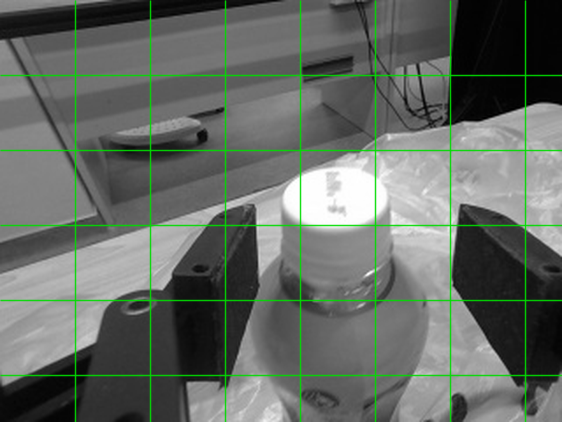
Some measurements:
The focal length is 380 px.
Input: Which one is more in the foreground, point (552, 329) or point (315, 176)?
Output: Point (552, 329)
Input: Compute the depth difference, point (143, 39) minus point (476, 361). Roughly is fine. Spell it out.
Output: Ninety-nine centimetres
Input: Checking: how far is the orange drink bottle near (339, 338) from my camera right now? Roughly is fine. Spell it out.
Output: Ten centimetres
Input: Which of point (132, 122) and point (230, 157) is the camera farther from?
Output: Point (230, 157)
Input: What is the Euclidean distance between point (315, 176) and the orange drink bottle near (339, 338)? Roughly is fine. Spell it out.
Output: Five centimetres
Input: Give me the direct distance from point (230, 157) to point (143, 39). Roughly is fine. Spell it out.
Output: Sixty-seven centimetres
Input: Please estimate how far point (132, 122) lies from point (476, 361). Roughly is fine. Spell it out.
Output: One hundred twenty-eight centimetres
